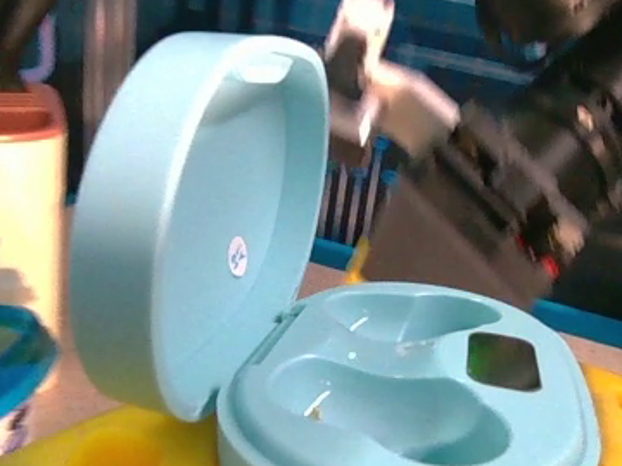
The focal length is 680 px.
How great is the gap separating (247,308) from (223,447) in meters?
0.026

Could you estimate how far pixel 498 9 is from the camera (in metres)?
0.257

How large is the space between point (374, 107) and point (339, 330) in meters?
0.184

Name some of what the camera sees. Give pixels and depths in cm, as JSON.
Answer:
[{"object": "case", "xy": [410, 418], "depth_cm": 7.1}]

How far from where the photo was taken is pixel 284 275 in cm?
9.6

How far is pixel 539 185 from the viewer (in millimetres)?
216

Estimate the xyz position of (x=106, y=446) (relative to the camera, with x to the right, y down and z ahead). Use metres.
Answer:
(-0.020, 0.021, 0.074)

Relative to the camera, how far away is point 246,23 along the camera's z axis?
0.759 meters

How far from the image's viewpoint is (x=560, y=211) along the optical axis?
0.217 metres

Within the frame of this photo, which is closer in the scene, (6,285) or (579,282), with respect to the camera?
(6,285)

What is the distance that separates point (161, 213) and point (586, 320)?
73.6 cm

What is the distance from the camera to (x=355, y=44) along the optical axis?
253 millimetres

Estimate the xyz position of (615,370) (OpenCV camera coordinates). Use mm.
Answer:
(286, 130, 613)

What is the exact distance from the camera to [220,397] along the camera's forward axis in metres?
0.071

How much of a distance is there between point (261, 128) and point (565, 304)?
0.710 m

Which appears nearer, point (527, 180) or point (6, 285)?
point (527, 180)

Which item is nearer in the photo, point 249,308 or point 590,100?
point 249,308

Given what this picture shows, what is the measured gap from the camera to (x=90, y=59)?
81.5 centimetres
